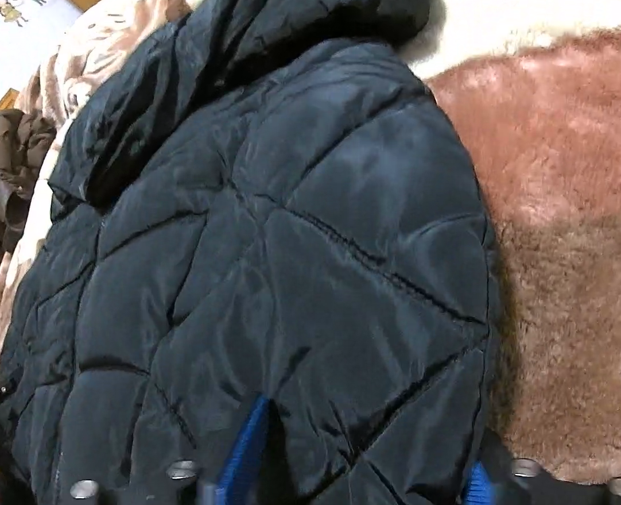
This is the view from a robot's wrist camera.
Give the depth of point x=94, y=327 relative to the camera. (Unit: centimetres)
19.0 centimetres
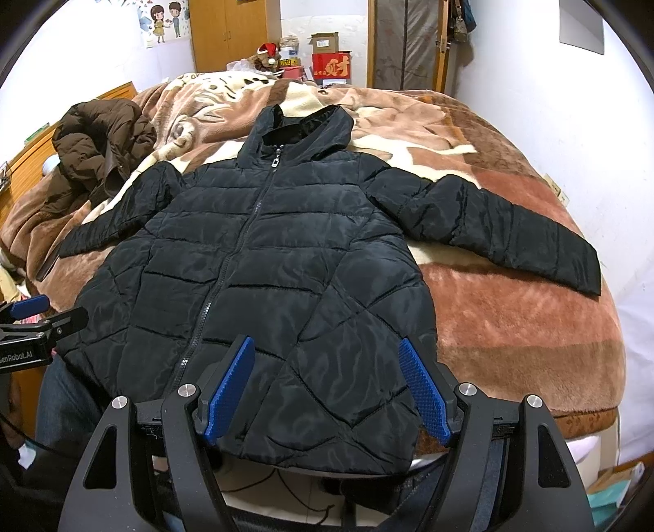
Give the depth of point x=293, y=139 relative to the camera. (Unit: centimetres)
49.9 centimetres
